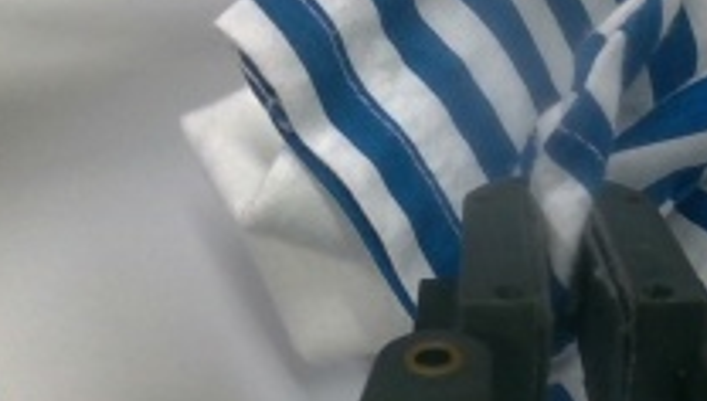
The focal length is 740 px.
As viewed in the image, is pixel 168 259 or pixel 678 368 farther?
pixel 168 259

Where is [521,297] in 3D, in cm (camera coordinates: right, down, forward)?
(1.7, 1.0, 7.4)

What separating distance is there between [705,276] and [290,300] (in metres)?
0.090

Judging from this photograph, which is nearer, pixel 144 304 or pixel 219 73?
pixel 144 304

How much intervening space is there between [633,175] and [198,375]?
0.104 meters

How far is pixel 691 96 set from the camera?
0.401ft

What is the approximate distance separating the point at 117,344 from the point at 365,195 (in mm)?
78

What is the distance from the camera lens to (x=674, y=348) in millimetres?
69

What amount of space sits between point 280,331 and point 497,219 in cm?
8.8

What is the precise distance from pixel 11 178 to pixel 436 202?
144 mm

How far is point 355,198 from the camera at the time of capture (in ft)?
0.459

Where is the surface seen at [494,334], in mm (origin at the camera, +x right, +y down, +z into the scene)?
(14, 14, 73)

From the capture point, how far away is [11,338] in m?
0.192

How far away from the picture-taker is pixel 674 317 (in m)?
0.069

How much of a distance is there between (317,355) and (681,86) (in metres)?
0.092

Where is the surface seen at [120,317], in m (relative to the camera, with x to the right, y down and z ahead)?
(-0.053, 0.027, 0.185)

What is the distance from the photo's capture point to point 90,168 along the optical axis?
0.721 feet

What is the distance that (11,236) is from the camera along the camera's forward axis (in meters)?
0.213

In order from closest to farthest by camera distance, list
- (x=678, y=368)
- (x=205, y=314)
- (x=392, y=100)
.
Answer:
(x=678, y=368) < (x=392, y=100) < (x=205, y=314)

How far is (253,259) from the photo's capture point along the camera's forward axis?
182mm

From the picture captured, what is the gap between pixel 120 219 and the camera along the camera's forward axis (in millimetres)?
204

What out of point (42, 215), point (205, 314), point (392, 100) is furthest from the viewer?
point (42, 215)
